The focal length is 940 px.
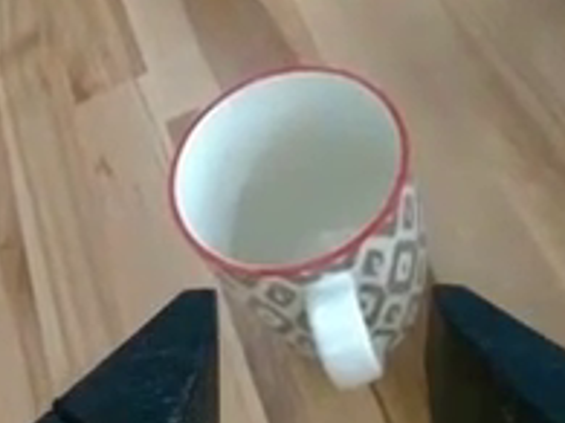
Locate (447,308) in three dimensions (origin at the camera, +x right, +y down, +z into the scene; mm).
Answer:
(17, 10, 99)

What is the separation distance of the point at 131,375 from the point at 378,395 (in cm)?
31.2

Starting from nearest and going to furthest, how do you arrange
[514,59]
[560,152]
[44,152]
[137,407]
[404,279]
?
[137,407]
[404,279]
[560,152]
[514,59]
[44,152]

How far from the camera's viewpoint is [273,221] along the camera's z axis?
0.37m

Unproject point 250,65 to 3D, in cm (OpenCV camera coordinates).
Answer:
(-1.7, -7.7, 49.3)

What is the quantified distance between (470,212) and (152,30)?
21.8cm

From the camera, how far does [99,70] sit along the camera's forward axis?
522mm

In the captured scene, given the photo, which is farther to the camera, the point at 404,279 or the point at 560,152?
the point at 560,152

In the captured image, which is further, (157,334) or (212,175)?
(212,175)

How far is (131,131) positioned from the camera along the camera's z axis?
49.2 cm

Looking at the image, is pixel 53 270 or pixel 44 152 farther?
pixel 44 152

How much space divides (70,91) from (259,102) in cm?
20.6

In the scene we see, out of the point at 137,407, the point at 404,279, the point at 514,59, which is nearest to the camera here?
the point at 137,407

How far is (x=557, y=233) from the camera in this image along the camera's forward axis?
0.40 meters

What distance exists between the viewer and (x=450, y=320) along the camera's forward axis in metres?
0.10

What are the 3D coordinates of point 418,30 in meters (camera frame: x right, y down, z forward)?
(0.068, -0.092, 0.475)

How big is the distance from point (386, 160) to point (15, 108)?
272 millimetres

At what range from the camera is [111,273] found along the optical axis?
1.473 feet

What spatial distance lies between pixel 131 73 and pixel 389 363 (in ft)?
0.74

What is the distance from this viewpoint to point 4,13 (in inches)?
22.54

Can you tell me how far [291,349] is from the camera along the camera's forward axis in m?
0.40

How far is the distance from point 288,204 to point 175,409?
0.984 ft

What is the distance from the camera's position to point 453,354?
3.68 inches
